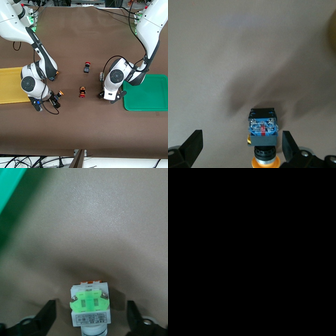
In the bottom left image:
Query: Is the gap between the fingertips and the green-faced button at pixel (x=90, y=307) smaller than 7.7 centimetres?
Result: Yes.
